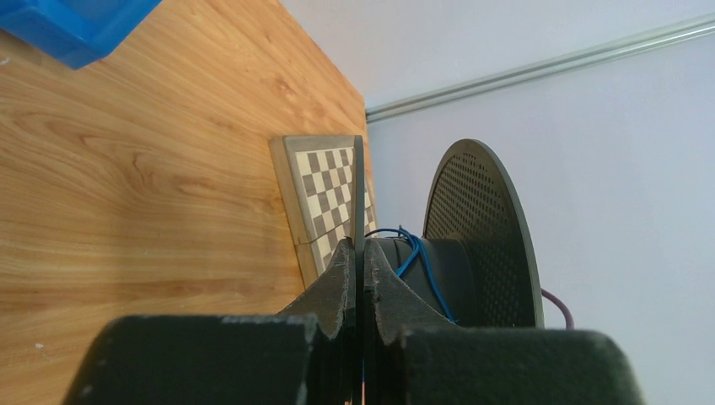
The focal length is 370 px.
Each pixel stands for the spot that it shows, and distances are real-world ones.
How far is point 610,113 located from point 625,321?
43.3cm

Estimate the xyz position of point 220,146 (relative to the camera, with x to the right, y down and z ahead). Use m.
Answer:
(-0.155, -0.064, 0.392)

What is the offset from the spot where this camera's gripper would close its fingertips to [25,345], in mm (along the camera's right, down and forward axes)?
(-195, 63, 60)

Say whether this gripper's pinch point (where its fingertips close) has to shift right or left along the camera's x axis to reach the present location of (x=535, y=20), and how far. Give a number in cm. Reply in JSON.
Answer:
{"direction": "right", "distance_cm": 33.0}

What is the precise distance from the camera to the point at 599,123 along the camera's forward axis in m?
0.781

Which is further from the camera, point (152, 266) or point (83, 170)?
point (152, 266)

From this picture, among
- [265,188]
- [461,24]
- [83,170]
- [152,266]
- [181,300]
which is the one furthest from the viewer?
[461,24]

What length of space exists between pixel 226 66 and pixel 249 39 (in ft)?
0.262

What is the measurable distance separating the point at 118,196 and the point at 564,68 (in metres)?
0.893

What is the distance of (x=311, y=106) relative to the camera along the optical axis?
62.3 cm

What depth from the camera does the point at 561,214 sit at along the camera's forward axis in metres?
0.779

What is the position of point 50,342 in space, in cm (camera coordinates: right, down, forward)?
(-19.1, 8.4, 22.0)

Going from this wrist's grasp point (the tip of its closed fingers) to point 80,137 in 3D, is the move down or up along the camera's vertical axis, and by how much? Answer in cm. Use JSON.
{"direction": "up", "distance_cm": 6.6}

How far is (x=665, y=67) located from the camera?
75.6 centimetres

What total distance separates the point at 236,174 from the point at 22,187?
7.91 inches

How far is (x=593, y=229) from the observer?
0.753 m

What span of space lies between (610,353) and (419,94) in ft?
3.051

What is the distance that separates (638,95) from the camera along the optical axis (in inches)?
30.09

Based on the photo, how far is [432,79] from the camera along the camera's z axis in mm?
854

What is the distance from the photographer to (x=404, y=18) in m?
0.649

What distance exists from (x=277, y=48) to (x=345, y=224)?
290 millimetres

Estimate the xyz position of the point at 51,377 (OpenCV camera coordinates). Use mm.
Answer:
(-189, 103, 218)

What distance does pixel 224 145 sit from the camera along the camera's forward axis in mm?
398

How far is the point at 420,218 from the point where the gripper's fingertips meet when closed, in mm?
747

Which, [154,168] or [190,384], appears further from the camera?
[154,168]

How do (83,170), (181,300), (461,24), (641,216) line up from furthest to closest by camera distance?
(641,216)
(461,24)
(181,300)
(83,170)

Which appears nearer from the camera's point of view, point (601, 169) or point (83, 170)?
point (83, 170)
